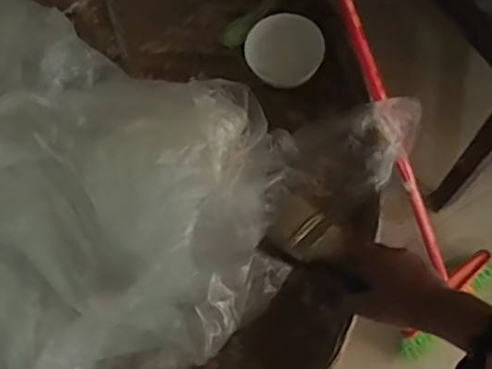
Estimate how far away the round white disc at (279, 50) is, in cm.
86.5
